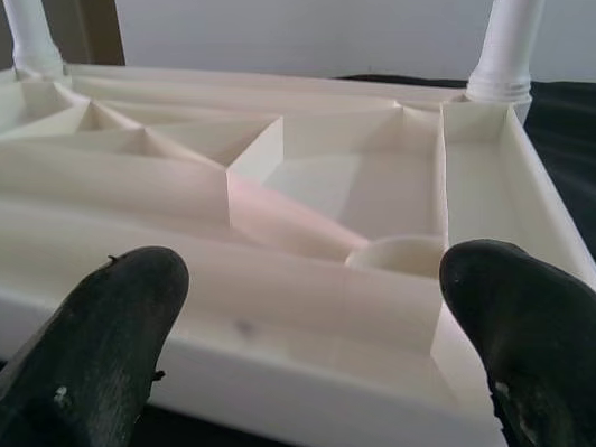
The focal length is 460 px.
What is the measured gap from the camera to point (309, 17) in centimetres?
53.6

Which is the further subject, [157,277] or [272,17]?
[272,17]

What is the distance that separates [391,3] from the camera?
0.52 metres

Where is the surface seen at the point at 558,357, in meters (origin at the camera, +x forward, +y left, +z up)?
(0.067, -0.037, -0.019)

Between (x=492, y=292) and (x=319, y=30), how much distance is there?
20.38 inches

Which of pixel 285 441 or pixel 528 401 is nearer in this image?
pixel 528 401

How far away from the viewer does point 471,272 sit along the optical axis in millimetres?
91

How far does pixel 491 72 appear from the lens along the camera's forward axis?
1.039 feet

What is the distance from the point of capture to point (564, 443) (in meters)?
0.06

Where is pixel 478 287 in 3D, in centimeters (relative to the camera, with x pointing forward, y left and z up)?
(8.8, -3.4, -1.2)

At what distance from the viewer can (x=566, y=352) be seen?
0.07 meters

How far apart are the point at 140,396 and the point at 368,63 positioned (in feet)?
1.76

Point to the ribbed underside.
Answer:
[289, 170]

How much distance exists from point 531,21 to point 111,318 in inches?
13.33

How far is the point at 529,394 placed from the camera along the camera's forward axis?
7.0cm

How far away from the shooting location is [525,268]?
0.271 ft
